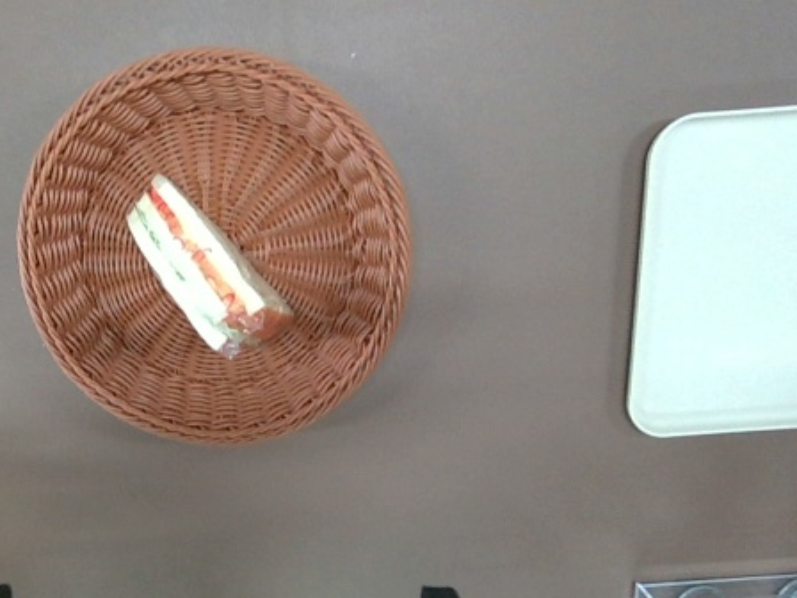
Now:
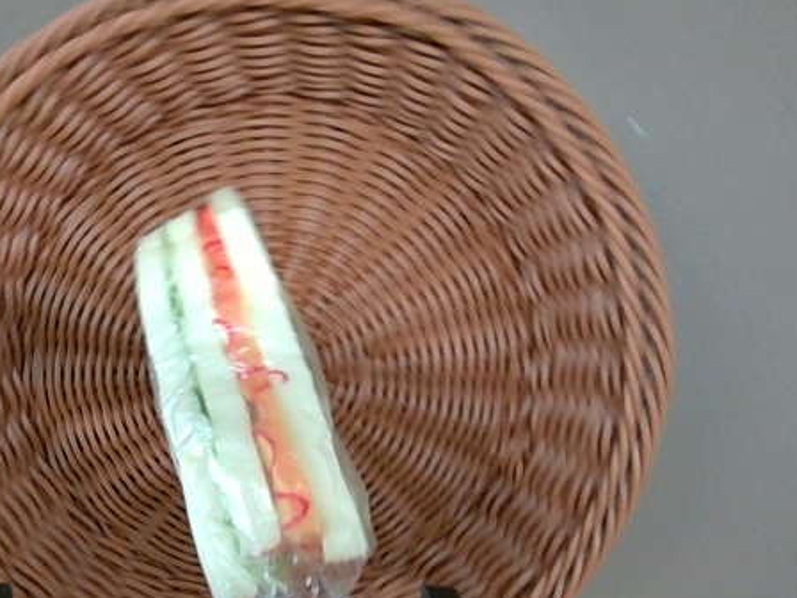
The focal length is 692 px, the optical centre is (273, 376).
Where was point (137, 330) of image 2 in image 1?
[143, 261]
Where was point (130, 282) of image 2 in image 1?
[131, 239]
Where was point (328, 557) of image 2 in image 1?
[249, 313]
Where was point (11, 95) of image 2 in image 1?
[44, 174]
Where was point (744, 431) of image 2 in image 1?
[481, 190]
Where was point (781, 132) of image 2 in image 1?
[428, 27]
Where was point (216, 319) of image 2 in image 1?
[173, 237]
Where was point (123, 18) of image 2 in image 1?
[79, 119]
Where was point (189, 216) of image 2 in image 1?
[145, 195]
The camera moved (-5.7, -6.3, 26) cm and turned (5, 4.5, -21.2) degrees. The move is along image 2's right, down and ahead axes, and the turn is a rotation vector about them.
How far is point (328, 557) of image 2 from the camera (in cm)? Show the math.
Match in image 1: (249, 313)
Lens distortion: small
Corrected for the turn = (249, 313) rotated by (-5, -4.5, 21.2) degrees = (209, 358)
Parallax in y = 358 - 557 = -199 px
Pixels from centre = 358 - 376 = -18 px
Depth = (focal length × move down - pixels from centre × move ahead) / parallax = (692 × (-6.3) - (-18) × 26) / (-199) = (-4359.6 - (-468)) / (-199) = -3891.6 / (-199) = 19.6 cm
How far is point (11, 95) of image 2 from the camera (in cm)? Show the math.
Match in image 1: (44, 174)
Lens distortion: small
Corrected for the turn = (44, 174) rotated by (-5, -4.5, 21.2) degrees = (69, 154)
Parallax in y = 154 - 95 = 59 px
Pixels from centre = 154 - 376 = -222 px
Depth = (focal length × move down - pixels from centre × move ahead) / parallax = (692 × (-6.3) - (-222) × 26) / 59 = (-4359.6 - (-5772)) / 59 = 1412.4 / 59 = 23.9 cm
